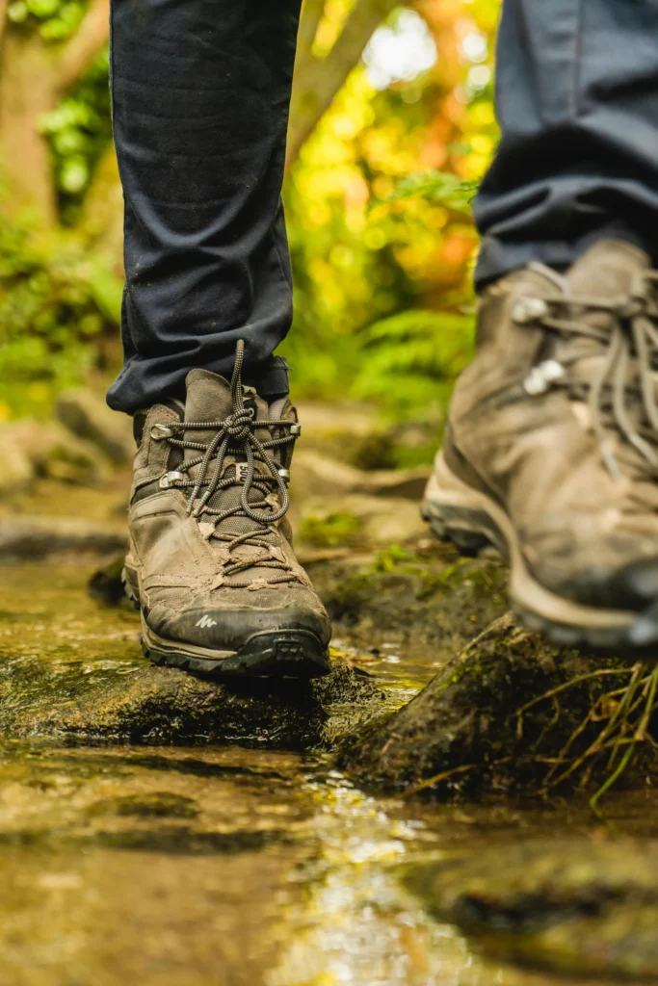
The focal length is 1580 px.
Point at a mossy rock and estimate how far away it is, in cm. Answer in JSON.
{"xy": [491, 717], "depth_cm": 84.7}
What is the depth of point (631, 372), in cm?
76.9
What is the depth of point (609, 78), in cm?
75.7
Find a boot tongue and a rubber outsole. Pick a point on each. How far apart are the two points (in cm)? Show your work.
Boot tongue: pixel (216, 411), depth: about 96.2 cm
Rubber outsole: pixel (241, 661), depth: about 89.2 cm
Offset in the image plane: about 14.6 cm
Depth offset = 96.2 - 89.2 = 7.0 cm
Total distance = sqrt(offset in the image plane^2 + depth offset^2) = sqrt(14.6^2 + 7.0^2) = 16.2 cm
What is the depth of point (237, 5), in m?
0.942
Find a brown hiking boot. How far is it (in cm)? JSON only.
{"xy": [219, 536], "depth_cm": 94.8}
